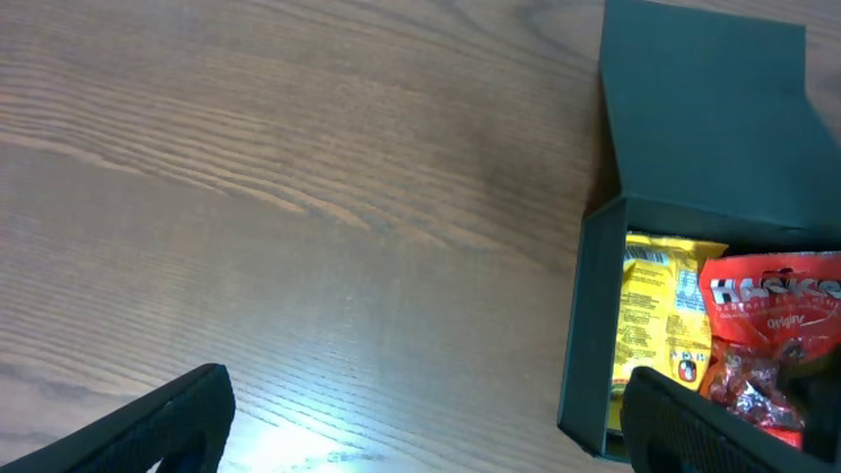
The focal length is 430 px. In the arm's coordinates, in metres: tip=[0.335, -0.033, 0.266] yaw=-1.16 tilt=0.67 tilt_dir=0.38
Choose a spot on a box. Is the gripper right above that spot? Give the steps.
Box: at (728, 155)
Going straight down, the gripper lands at: (413, 345)
Error right in the image ≈ 0.252 m
Error up in the image ≈ 0.153 m
Image right, in the arm's axes = (cos(yaw), sin(yaw)) = (cos(-1.16), sin(-1.16)) = (0.399, -0.917)
Image up, in the arm's axes = (-sin(yaw), cos(yaw)) = (0.917, 0.399)
Move = error right × image right + error up × image up = 0.252 × (0.399, -0.917) + 0.153 × (0.917, 0.399) = (0.241, -0.170) m
Target = tip + move = (0.335, -0.033) + (0.241, -0.170) = (0.576, -0.203) m
Distance to move = √(0.241² + (-0.170)²) = 0.295 m
Lined up (within 0.02 m)? 0.295 ≥ 0.02, so no
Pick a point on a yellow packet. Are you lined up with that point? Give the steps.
Yellow packet: at (664, 340)
Going straight down, the gripper lands at: (413, 345)
Error right in the image ≈ 0.195 m
Error up in the image ≈ 0.007 m
Image right, in the arm's axes = (cos(yaw), sin(yaw)) = (cos(-1.16), sin(-1.16)) = (0.399, -0.917)
Image up, in the arm's axes = (-sin(yaw), cos(yaw)) = (0.917, 0.399)
Move = error right × image right + error up × image up = 0.195 × (0.399, -0.917) + 0.007 × (0.917, 0.399) = (0.084, -0.176) m
Target = tip + move = (0.335, -0.033) + (0.084, -0.176) = (0.419, -0.209) m
Distance to move = √(0.084² + (-0.176)²) = 0.195 m
Lined up (within 0.02 m)? 0.195 ≥ 0.02, so no
